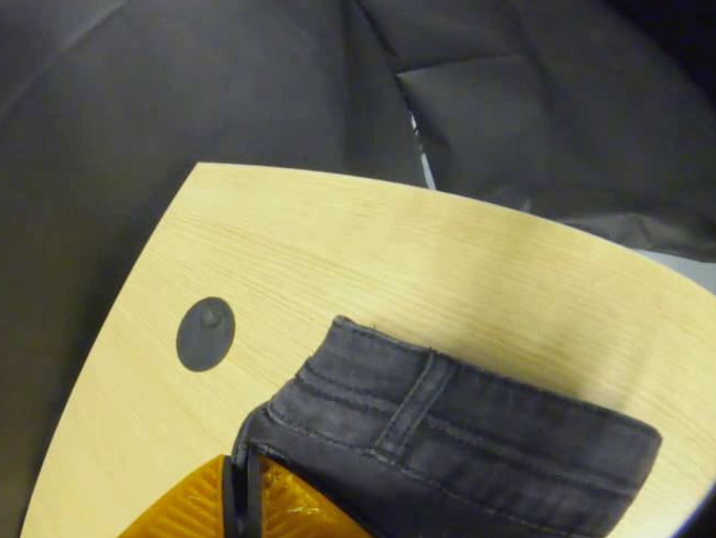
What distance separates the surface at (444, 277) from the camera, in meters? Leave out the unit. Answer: 0.182
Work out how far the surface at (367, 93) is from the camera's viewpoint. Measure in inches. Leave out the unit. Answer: 21.3
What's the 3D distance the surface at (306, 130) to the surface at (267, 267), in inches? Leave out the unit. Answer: 13.6
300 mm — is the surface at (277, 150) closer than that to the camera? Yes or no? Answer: no
